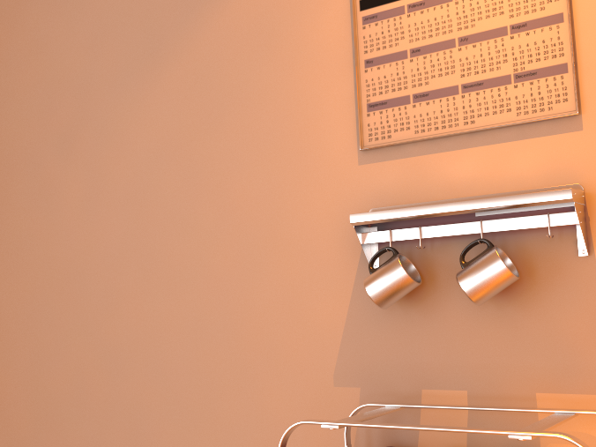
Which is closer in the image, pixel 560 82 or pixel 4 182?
pixel 560 82

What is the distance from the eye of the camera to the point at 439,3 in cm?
141

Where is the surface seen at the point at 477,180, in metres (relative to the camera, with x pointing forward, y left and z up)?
(1.35, -0.31, 0.08)

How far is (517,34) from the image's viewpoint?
1.32 m

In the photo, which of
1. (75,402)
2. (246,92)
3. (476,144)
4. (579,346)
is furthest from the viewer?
(75,402)

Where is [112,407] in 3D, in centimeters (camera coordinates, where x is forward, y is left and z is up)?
(185, 43, -43)

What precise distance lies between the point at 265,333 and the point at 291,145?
0.39 meters

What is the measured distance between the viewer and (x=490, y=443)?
4.30ft

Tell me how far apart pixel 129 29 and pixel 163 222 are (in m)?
0.49

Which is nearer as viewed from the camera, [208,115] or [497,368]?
[497,368]

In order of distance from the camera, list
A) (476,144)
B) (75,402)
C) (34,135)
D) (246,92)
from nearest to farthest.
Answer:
(476,144) → (246,92) → (75,402) → (34,135)

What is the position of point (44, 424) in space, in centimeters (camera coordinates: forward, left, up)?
(199, 63, -50)

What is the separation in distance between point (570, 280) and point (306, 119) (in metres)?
0.62

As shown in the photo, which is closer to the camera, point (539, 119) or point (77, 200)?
point (539, 119)

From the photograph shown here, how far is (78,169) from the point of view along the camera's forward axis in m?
1.97

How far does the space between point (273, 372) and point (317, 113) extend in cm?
53

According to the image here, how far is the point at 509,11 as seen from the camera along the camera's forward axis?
4.36 feet

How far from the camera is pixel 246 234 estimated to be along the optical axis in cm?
165

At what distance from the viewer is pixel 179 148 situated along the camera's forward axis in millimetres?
1776

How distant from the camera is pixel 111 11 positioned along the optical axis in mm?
1939

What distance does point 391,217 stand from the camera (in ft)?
4.49

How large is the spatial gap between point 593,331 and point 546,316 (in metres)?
0.08

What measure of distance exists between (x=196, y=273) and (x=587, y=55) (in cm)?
92
